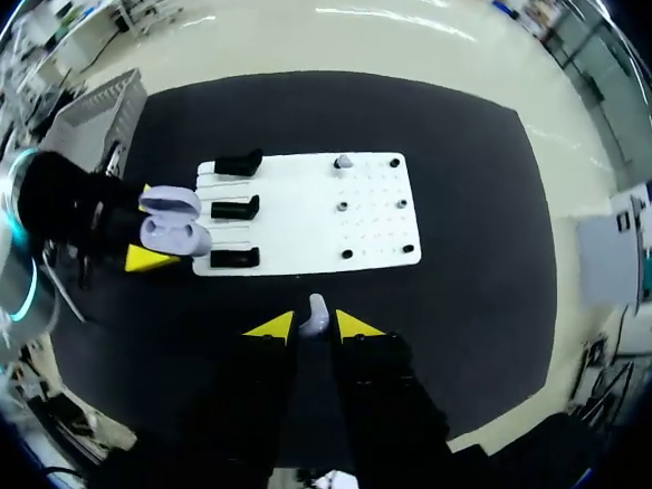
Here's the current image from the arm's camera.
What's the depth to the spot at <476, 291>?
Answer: approximately 302 millimeters
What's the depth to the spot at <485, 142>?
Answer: approximately 345 millimeters
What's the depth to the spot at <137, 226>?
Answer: approximately 135 millimeters
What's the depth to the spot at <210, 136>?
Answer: approximately 304 millimeters
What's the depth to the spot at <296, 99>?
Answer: approximately 323 millimeters
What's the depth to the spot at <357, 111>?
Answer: approximately 327 millimeters
